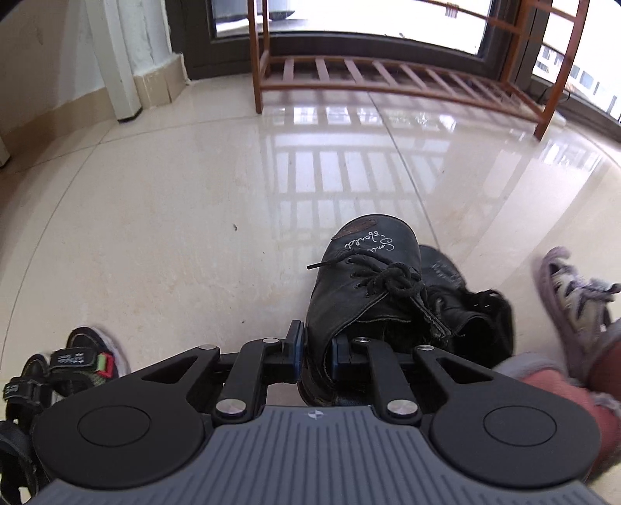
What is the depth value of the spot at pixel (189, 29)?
51.4 cm
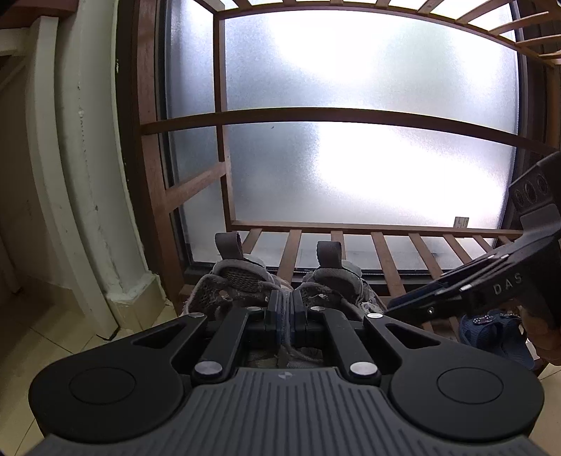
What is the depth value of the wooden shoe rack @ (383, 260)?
36.8 cm
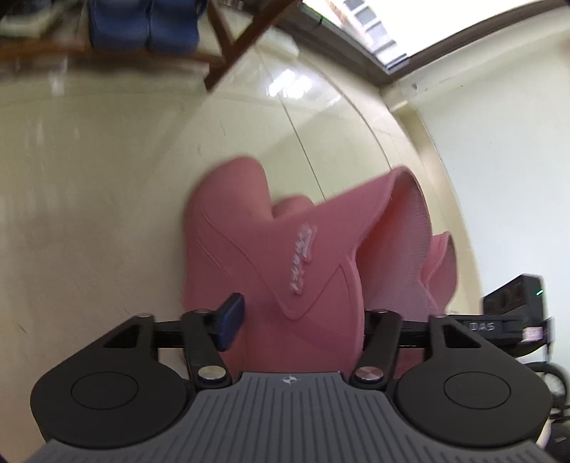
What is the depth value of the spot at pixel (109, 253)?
19.3 cm
